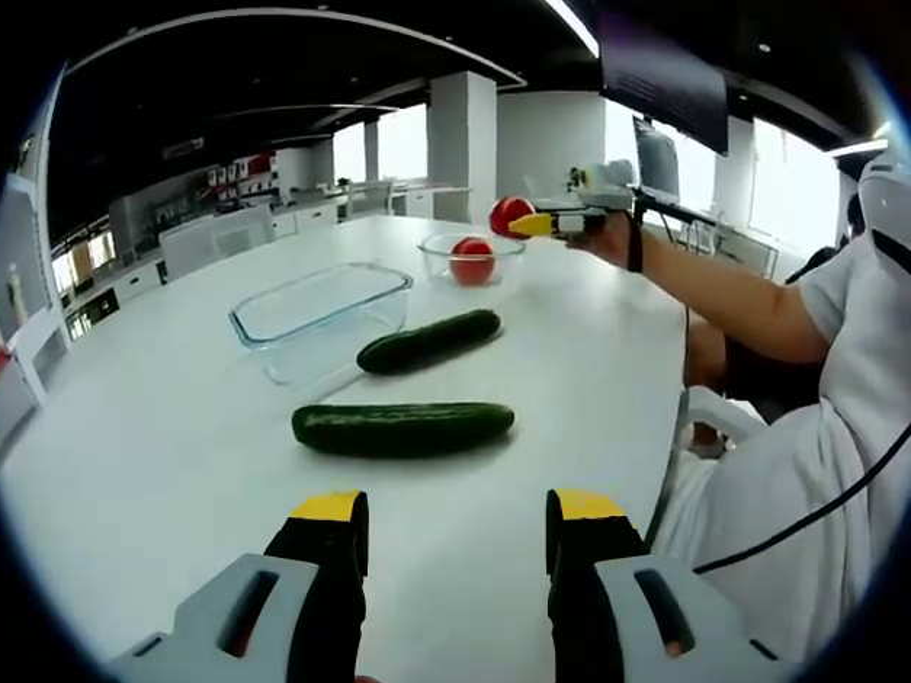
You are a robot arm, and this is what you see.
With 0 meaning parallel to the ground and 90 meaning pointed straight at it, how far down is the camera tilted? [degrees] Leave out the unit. 31
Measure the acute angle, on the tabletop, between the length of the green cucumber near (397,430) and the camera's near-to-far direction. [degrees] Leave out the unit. 84
